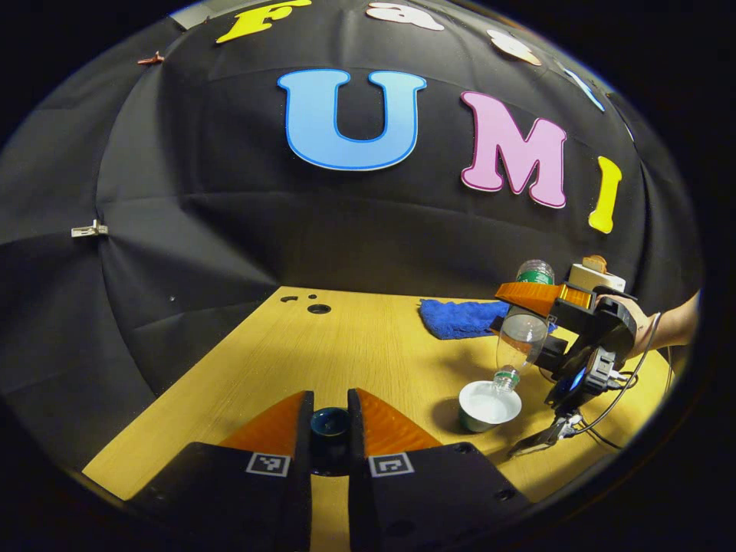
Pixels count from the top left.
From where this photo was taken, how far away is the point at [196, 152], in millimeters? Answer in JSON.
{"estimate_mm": 434}

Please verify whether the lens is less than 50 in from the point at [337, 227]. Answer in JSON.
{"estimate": true}

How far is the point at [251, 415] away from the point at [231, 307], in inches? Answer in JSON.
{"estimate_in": 19}

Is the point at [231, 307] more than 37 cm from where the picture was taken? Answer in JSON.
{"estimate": true}

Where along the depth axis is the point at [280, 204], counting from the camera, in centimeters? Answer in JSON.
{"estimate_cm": 53}

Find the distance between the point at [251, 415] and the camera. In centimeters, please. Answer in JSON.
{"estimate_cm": 22}

